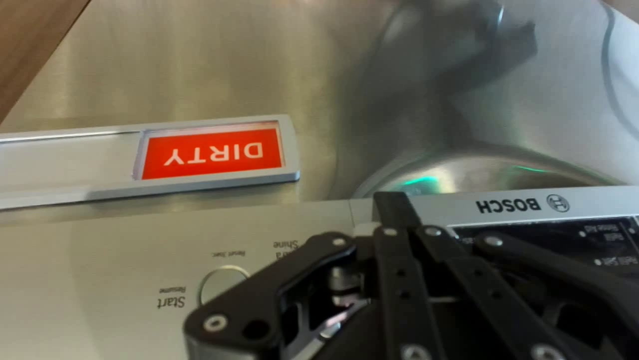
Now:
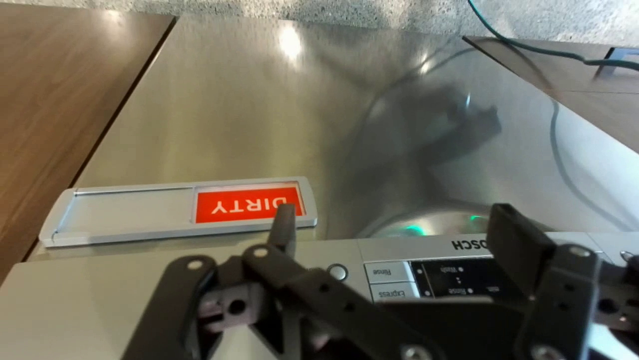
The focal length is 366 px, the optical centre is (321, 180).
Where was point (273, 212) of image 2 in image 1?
[244, 163]
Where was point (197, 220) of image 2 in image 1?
[145, 174]
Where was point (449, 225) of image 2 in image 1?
[473, 176]
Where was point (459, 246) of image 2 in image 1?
[486, 208]
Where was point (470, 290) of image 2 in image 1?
hidden
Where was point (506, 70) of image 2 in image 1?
out of view
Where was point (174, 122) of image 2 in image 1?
[132, 47]
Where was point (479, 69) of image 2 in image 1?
out of view
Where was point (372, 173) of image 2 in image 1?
[376, 108]
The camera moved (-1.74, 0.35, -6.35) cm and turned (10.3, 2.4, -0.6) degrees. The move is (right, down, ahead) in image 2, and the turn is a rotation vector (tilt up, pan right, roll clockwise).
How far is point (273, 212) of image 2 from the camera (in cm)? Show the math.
Match in image 1: (244, 163)
Lens distortion: small
With the camera's turn undone = (244, 163) rotated by (-10.3, -2.4, 0.6) degrees = (227, 228)
Shift in x = 227 - 273 = -46 px
Pixels from centre = 227 - 321 = -94 px
Depth = (focal length · move right - pixels from centre · move ahead) / shift = (366 · (-1.74) - (-94) · (-6.35)) / (-46) = (-636.84 - 596.9) / (-46) = -1233.74 / (-46) = 26.8 cm
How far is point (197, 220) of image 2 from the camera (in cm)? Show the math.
Match in image 1: (145, 174)
Lens distortion: small
With the camera's turn undone = (145, 174) rotated by (-10.3, -2.4, 0.6) degrees = (123, 239)
Shift in x = 123 - 197 = -74 px
Pixels from centre = 123 - 321 = -198 px
Depth = (focal length · move right - pixels from centre · move ahead) / shift = (366 · (-1.74) - (-198) · (-6.35)) / (-74) = (-636.84 - 1257.3) / (-74) = -1894.14 / (-74) = 25.6 cm
